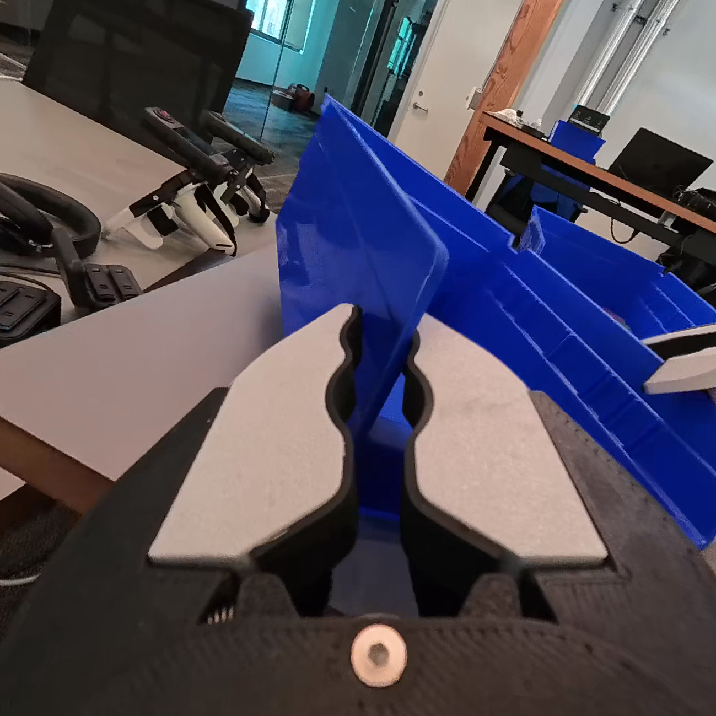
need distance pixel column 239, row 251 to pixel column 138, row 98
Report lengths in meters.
0.539 meters
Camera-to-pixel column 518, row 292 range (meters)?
0.363 meters
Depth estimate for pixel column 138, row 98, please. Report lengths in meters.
0.959 meters
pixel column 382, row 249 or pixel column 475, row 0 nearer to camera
Pixel column 382, row 249
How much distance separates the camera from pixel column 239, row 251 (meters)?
0.705 meters
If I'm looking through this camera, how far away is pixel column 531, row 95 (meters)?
3.515 meters
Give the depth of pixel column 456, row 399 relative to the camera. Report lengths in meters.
0.090 meters
